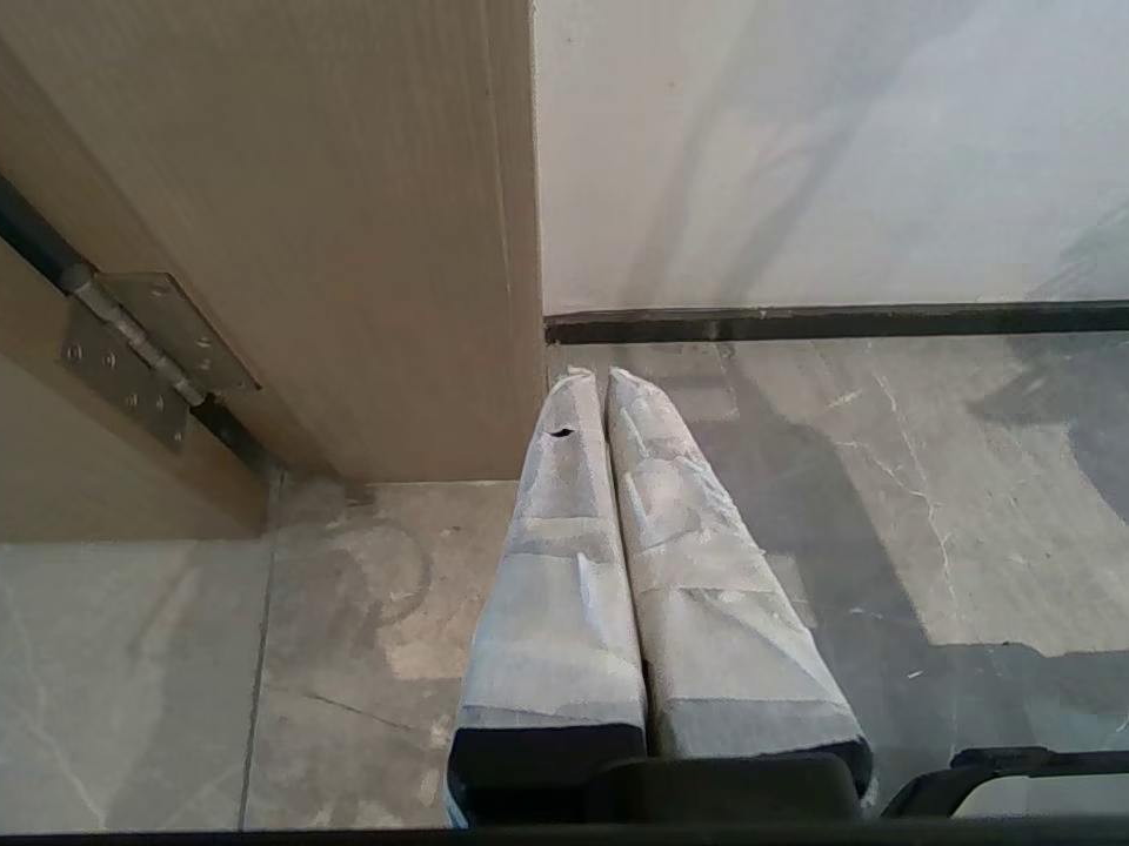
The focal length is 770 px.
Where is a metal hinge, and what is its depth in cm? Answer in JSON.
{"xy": [148, 354], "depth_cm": 50.4}
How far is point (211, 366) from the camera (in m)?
0.527
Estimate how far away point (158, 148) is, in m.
0.325
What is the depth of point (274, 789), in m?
0.633
